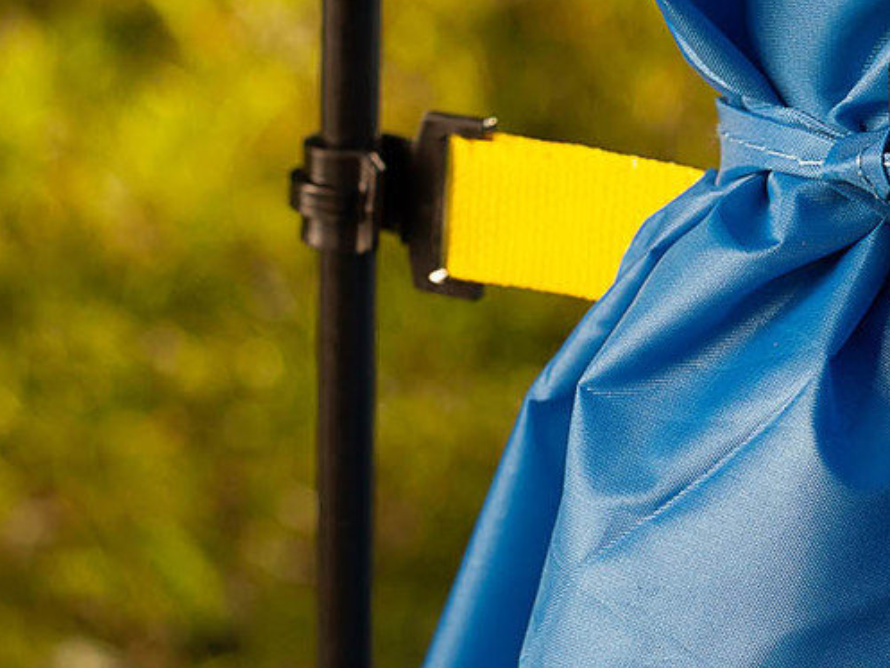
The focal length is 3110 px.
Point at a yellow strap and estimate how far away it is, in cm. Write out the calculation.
Location: (548, 210)
Opposite edges: (443, 221), (701, 176)
Span in pixels = sqrt((701 - 443)^2 + (221 - 176)^2) = 262 px
Real span: about 4.7 cm
Depth = focal length * real span / span in pixels = 3110 * 4.7 / 262 = 55.8 cm
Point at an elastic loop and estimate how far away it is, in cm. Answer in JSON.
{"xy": [851, 154], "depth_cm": 47.8}
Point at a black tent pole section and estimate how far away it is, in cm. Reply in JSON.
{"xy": [342, 384], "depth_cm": 57.5}
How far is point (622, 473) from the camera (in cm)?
50.0
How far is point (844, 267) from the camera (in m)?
0.485
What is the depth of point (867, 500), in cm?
47.4
